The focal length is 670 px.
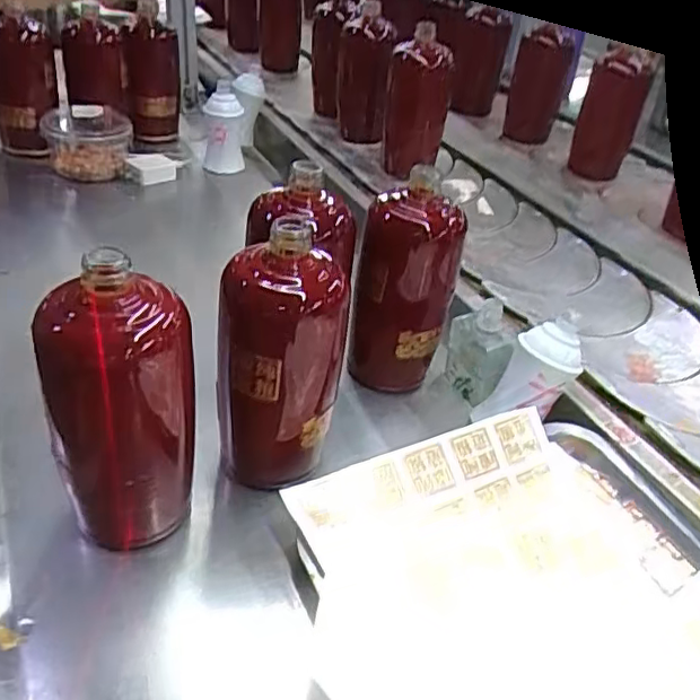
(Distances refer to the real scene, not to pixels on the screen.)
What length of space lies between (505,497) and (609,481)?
86 mm

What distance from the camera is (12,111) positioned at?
0.884 meters

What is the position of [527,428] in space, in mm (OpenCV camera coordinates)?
(138, 61, 525)

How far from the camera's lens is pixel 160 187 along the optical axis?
0.949 metres

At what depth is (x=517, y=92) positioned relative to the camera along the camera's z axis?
1.124 metres

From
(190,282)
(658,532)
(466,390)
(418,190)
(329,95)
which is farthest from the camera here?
(329,95)

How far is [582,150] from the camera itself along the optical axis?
1033 mm

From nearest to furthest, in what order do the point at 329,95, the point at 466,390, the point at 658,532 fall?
1. the point at 658,532
2. the point at 466,390
3. the point at 329,95

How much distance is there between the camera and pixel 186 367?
0.420m

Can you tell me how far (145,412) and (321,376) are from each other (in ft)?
0.411

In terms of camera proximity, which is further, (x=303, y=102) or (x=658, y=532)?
(x=303, y=102)

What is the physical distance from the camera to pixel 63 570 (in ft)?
1.387

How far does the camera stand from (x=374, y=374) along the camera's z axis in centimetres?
61.2

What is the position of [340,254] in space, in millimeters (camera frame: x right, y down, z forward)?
(-8, -75, 529)

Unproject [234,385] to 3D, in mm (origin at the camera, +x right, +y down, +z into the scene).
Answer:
(-76, 23, 441)

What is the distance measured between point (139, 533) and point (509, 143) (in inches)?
38.09

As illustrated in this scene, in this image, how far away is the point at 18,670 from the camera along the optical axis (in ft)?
1.197

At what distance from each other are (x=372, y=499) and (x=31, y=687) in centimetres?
22.5

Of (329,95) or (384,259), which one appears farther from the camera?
(329,95)

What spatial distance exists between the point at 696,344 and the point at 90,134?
2.619ft

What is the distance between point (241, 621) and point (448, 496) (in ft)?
0.546

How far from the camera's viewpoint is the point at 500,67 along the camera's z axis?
122.8 centimetres

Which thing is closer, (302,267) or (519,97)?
(302,267)
